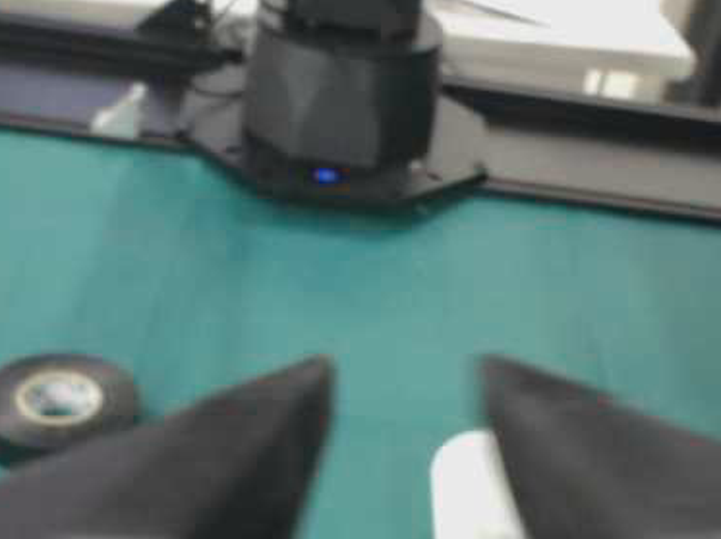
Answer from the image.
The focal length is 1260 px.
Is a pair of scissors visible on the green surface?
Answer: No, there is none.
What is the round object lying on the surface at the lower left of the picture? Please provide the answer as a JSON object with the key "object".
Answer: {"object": "roll of black tape"}
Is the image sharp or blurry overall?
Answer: Blurry overall.
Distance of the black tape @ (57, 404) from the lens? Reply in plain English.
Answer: 0.554 metres.
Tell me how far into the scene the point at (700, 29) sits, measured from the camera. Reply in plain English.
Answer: Its depth is about 2.697 metres.
